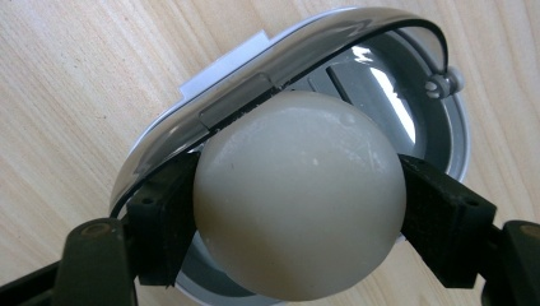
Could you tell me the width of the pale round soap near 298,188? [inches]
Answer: I'd say 2.4 in.
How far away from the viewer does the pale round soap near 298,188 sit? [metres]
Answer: That's 0.075 m.
